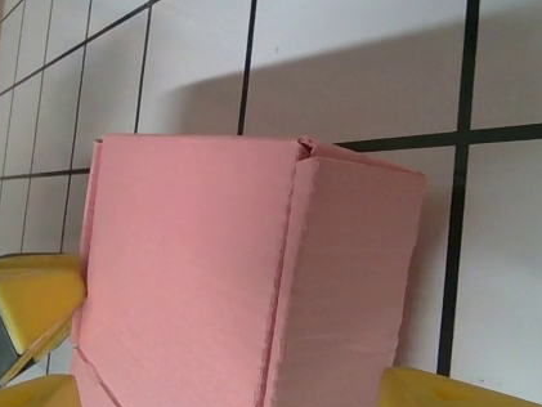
- Say the depth of point 13,25. Use centimeters. Just the number.
= 55.8
- Can you tell me whether point 125,77 or point 43,201 is closer to the camera?
= point 125,77
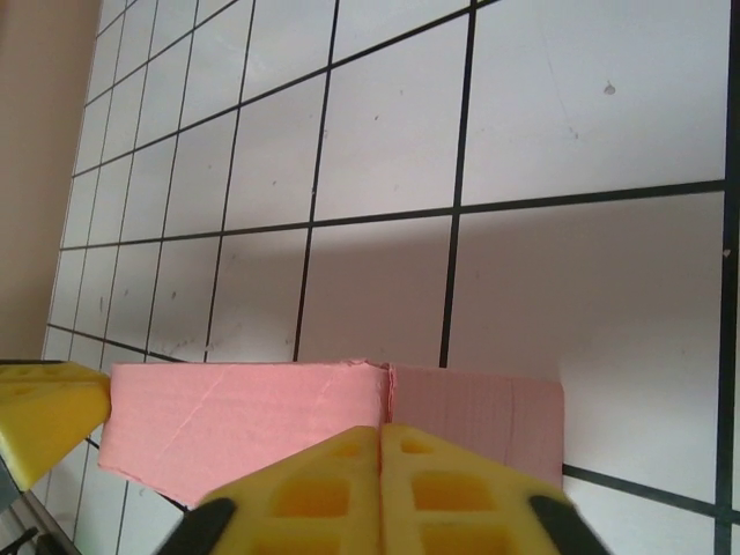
- Say the depth of point 200,313. Use centimeters. Just the number.
= 34.5
- Can you tell me whether point 515,332 or point 701,291 is closer to the camera?
= point 701,291
